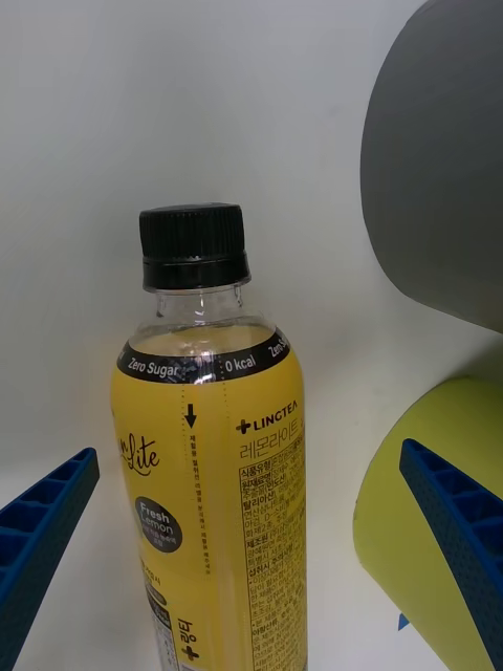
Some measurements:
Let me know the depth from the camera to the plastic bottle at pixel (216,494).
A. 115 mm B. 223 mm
A
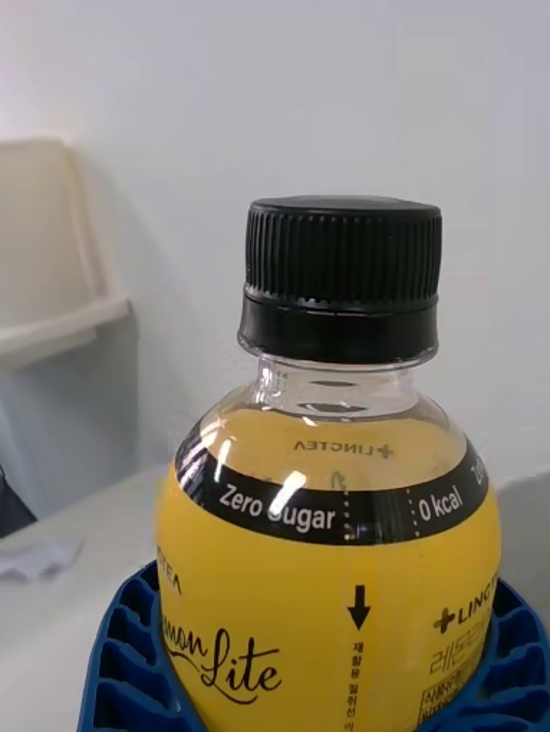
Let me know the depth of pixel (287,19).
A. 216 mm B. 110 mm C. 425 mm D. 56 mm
C
